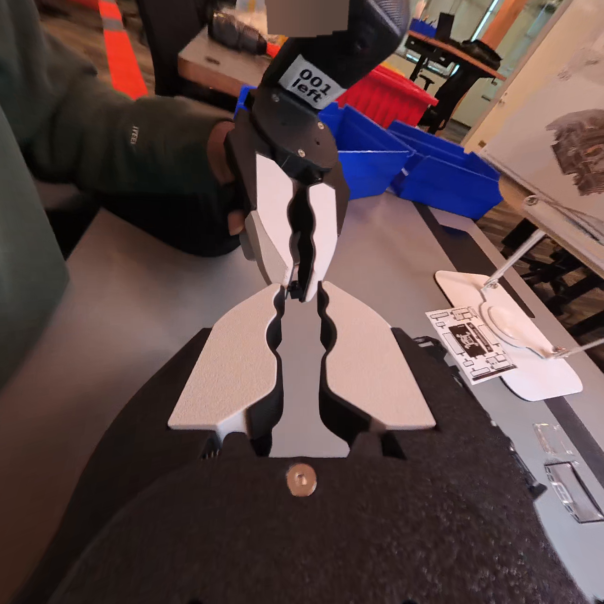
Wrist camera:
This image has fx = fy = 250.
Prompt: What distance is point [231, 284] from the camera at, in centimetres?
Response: Maybe 28.6 cm.

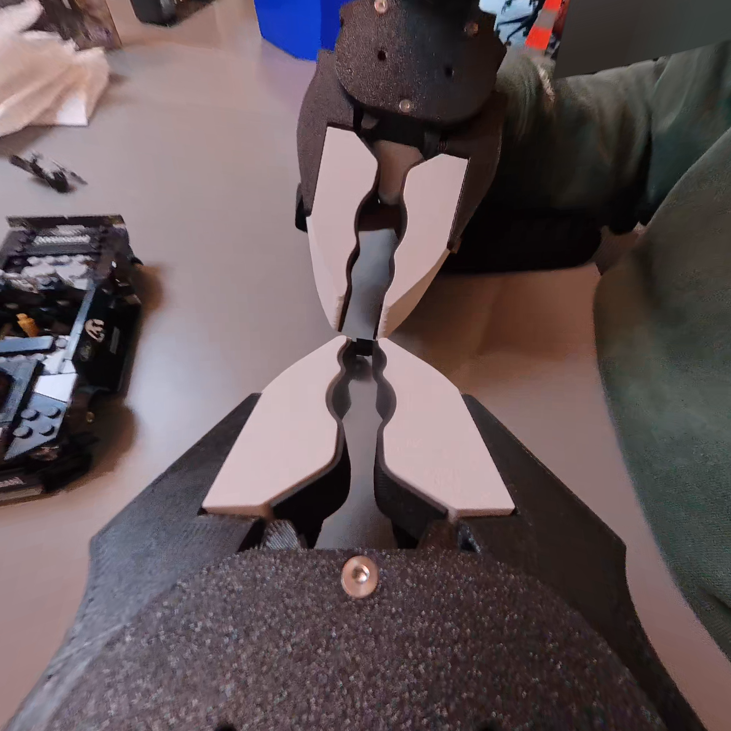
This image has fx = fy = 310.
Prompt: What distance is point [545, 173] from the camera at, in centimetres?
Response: Maybe 25.7 cm.

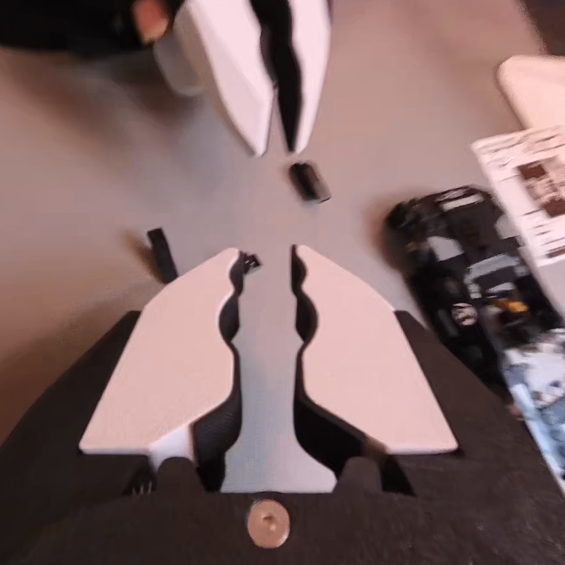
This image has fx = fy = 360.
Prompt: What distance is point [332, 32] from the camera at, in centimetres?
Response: Maybe 28.3 cm.

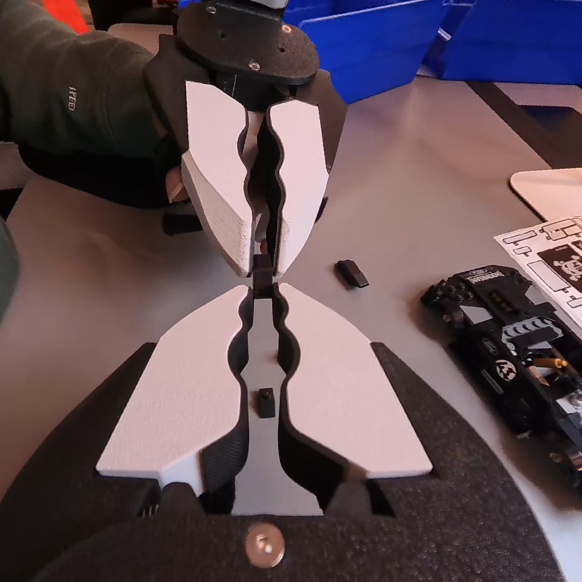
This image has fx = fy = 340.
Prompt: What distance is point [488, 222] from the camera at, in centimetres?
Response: Maybe 34.2 cm.

